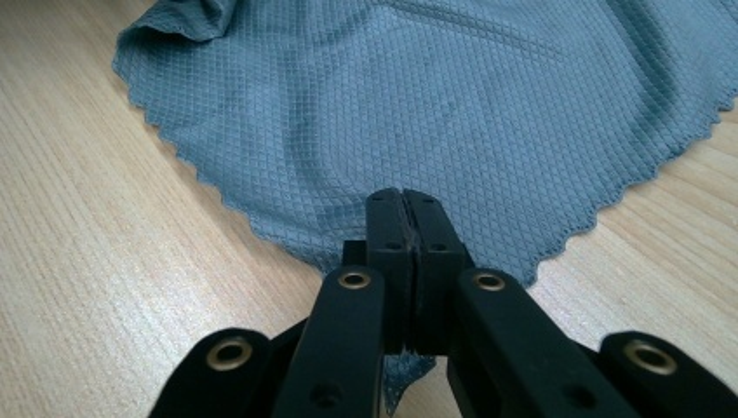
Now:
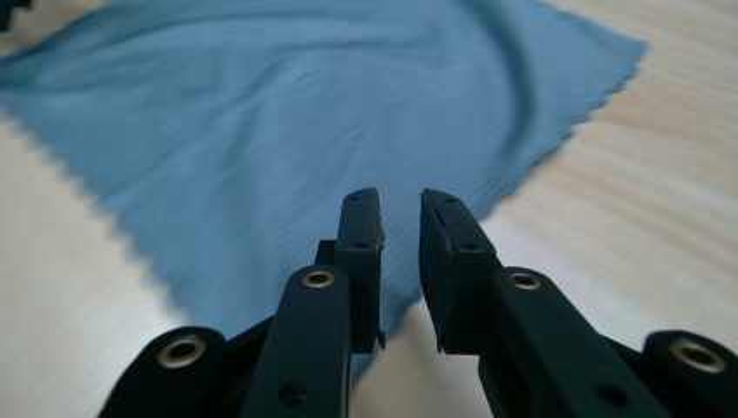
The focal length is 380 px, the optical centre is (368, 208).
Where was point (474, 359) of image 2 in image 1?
hidden
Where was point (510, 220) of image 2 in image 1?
[642, 218]
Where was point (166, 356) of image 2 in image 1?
on the gripper
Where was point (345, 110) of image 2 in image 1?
[441, 70]
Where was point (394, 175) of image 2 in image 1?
[499, 150]
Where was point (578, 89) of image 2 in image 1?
[724, 73]
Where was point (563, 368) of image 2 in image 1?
on the gripper
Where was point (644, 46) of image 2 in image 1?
out of view
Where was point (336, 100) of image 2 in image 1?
[431, 58]
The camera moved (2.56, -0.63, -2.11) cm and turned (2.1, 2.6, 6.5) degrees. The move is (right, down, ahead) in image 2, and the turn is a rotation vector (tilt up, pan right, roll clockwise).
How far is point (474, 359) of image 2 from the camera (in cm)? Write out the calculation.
Match in image 1: hidden, so can't triangulate
Depth by eye ~ 11.5 cm
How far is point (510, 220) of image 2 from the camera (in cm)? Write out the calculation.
Match in image 1: (642, 218)
Lens distortion: small
Corrected for the turn = (642, 218) rotated by (-2.1, -2.6, -6.5) degrees = (617, 202)
Disparity in x = 617 - 510 = 107 px
Pixels from centre = 617 - 368 = 249 px
Depth = (focal length * move right - pixels from centre * move ahead) / disparity = (380 * 2.56 - 249 * (-2.11)) / 107 = (972.8 - (-525.39)) / 107 = 1498.19 / 107 = 14.0 cm
